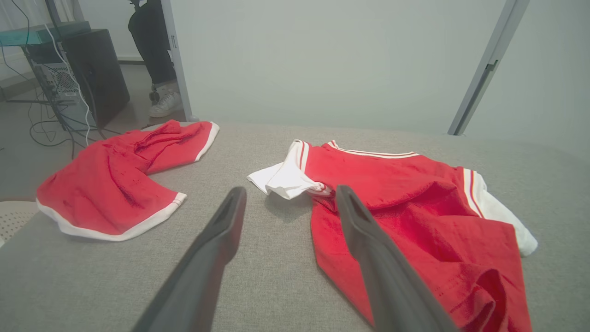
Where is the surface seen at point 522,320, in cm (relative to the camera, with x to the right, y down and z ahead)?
(19.9, 12.5, 18.5)

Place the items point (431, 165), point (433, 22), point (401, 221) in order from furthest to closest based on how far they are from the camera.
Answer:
point (433, 22) → point (431, 165) → point (401, 221)

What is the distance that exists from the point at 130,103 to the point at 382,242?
2.047 meters

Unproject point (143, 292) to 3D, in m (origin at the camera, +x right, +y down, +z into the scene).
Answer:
(-0.147, 0.111, 0.216)

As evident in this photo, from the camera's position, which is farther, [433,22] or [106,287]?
[433,22]

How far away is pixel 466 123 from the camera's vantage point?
2.701ft

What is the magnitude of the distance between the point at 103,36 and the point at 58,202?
1532mm

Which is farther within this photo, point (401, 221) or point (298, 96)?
point (298, 96)

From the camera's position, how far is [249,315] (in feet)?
0.677

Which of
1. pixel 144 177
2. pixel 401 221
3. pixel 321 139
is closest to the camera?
pixel 401 221

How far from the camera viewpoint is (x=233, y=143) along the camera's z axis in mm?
433

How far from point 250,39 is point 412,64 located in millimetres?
514

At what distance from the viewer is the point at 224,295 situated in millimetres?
216

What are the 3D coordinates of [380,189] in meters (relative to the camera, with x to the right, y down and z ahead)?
(0.103, 0.015, 0.273)

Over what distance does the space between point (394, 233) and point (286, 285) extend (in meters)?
0.128

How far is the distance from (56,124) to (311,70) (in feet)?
5.107

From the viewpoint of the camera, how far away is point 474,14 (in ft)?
2.039

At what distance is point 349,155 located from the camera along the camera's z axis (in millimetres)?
386

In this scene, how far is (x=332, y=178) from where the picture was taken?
11.93 inches

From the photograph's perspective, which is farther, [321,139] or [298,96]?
[298,96]

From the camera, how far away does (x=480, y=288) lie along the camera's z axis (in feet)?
0.561

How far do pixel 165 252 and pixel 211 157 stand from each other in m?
0.182

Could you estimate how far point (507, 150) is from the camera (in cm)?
48.2
